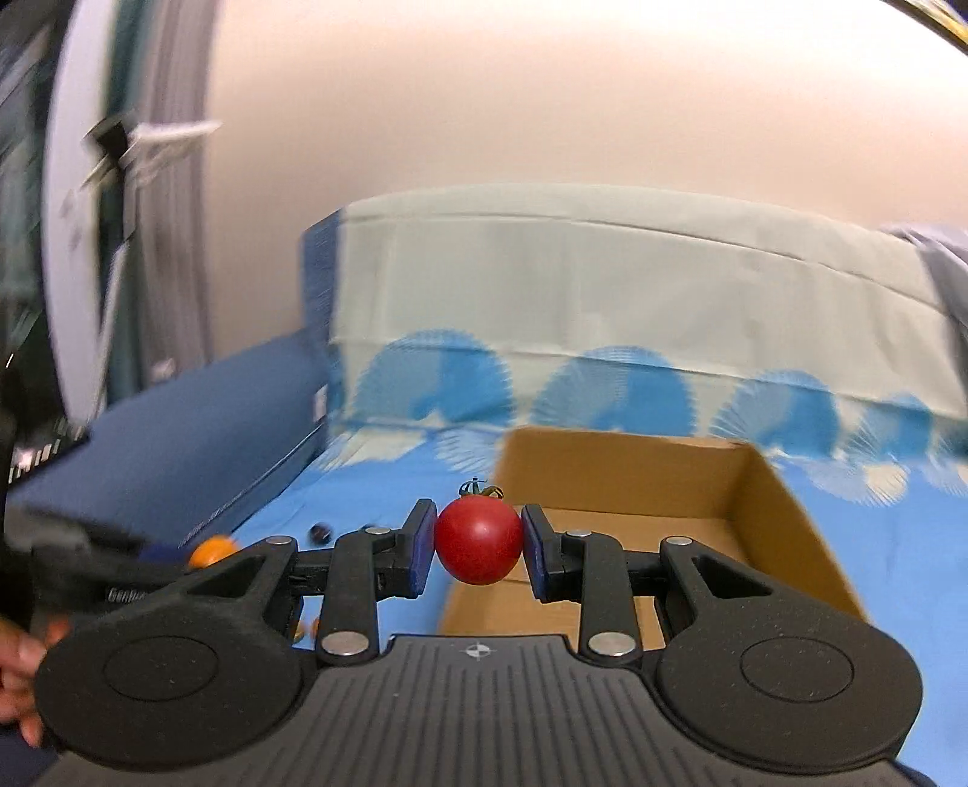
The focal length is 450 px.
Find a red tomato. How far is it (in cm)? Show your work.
Pixel: (478, 540)
Edges: (446, 506), (514, 566)
Span in the image = √((514 − 446)² + (566 − 506)²) = 91 px
True span ≈ 2.8 cm
Distance from the camera = focal length × true span / span in the image = 450 × 2.8 / 91 = 13.8 cm
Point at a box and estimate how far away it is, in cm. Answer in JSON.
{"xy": [787, 521], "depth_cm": 33.4}
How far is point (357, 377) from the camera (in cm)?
74.8
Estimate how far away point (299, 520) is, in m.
0.532
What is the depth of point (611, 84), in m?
0.701
